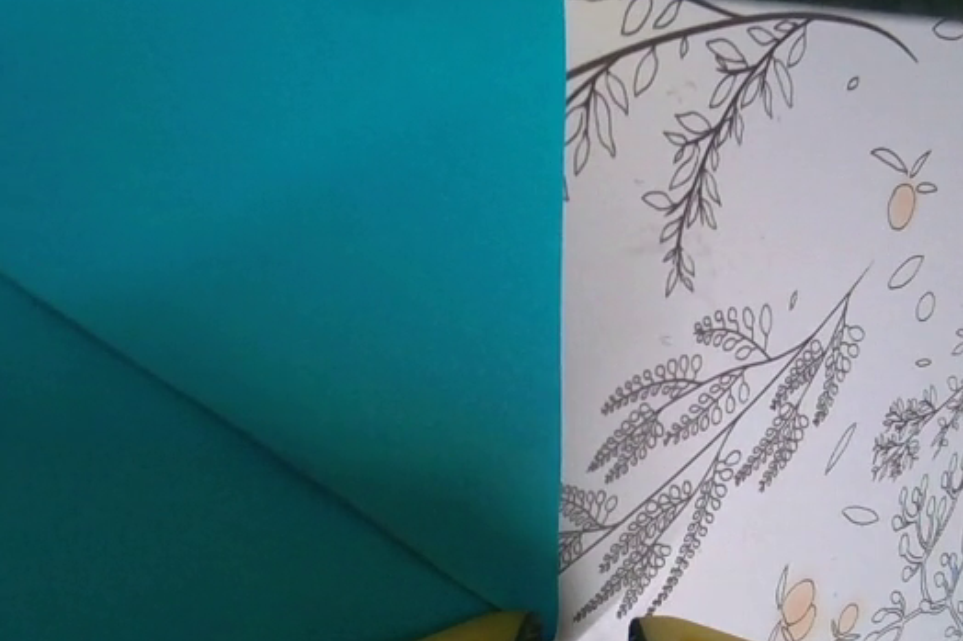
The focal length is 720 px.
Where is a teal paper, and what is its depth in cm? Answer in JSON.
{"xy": [269, 164], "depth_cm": 6.6}
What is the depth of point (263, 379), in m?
0.07
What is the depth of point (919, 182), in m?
0.13
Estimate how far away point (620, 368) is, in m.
0.09
